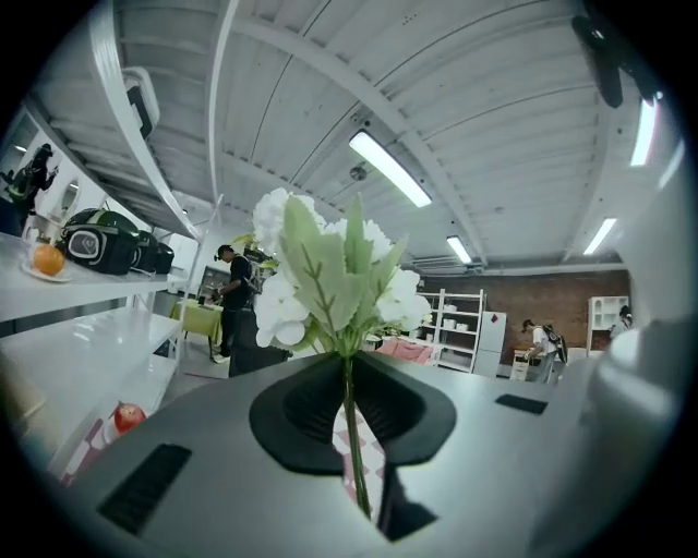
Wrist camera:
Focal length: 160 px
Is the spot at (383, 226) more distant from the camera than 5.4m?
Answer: no
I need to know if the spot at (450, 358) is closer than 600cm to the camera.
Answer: yes
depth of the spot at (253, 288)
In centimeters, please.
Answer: 196.6cm
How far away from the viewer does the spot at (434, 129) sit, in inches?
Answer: 46.6in
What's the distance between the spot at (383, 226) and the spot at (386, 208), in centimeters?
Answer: 65.3cm
